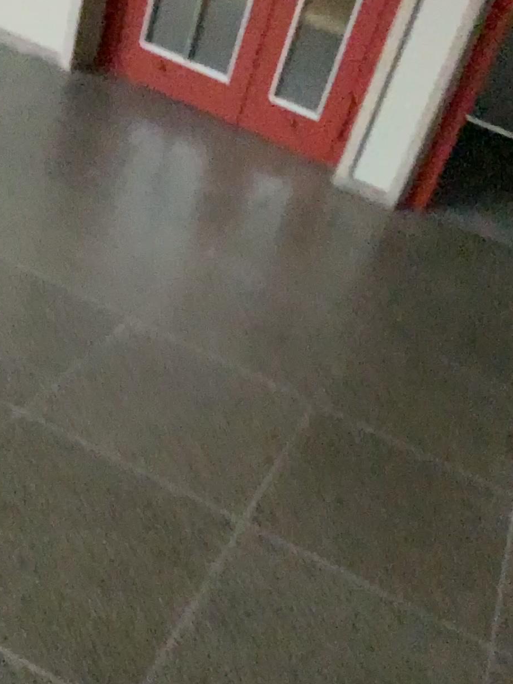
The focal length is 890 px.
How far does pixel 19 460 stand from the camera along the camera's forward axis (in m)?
2.22

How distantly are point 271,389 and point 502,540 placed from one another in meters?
0.84

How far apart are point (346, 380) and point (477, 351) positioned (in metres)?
0.77

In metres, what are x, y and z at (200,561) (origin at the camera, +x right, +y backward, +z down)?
(-0.14, -2.11, 0.53)

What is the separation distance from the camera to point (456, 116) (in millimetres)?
4484

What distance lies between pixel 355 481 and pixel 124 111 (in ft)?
9.40

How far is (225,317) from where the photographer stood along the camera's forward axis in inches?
126

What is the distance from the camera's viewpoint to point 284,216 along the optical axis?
415cm

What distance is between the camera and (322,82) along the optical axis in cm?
474

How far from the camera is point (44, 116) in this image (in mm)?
4358

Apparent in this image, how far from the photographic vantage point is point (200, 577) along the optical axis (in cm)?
207

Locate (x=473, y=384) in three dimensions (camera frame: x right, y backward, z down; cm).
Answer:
(80, -334, 16)

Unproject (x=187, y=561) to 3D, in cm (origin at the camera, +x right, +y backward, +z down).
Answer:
(-16, -210, 53)

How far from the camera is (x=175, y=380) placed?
2759 millimetres

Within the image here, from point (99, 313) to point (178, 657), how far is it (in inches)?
55.0

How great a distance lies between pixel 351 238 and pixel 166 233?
3.19 ft

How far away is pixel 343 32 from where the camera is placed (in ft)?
15.2
